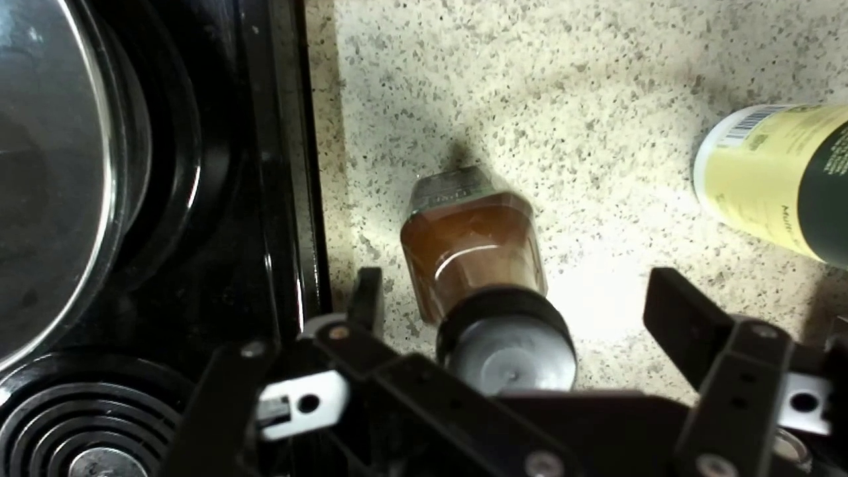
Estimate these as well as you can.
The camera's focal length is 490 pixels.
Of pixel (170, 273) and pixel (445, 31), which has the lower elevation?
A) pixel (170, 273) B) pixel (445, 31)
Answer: B
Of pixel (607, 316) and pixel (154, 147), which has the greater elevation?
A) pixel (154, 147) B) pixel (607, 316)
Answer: A
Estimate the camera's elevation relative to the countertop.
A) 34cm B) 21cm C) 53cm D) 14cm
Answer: A
